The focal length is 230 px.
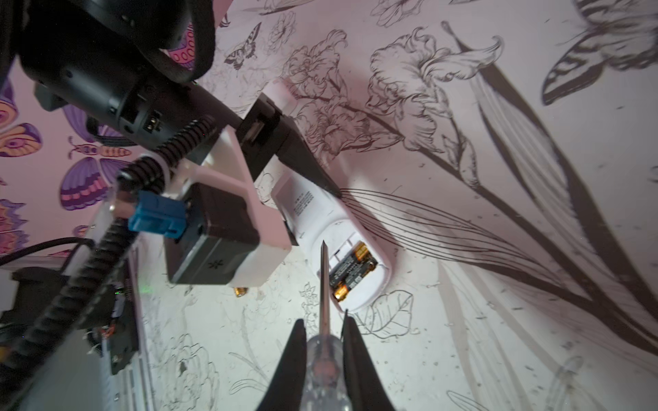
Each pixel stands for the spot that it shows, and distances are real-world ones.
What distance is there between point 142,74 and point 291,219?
147mm

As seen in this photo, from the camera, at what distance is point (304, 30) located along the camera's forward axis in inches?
12.03

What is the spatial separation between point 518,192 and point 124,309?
21.34 inches

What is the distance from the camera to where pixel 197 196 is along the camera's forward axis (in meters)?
0.09

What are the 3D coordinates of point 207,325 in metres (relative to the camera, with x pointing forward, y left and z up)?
(0.282, 0.140, -0.143)

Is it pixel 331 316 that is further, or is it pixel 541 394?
pixel 331 316

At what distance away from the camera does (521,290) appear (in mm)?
140

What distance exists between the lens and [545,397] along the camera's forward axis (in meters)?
0.12

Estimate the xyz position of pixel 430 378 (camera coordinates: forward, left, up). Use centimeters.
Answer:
(15.4, -7.1, -11.1)

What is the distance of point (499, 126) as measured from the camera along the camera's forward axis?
16.4cm

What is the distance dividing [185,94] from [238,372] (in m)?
0.25

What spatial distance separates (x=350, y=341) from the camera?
0.07 m

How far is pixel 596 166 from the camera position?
0.440 feet

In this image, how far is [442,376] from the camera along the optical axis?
15.1cm

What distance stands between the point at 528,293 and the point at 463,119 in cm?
11.8

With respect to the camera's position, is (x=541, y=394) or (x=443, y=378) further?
(x=443, y=378)

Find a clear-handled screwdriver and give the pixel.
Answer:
[326,366]

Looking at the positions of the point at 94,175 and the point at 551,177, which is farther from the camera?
the point at 94,175
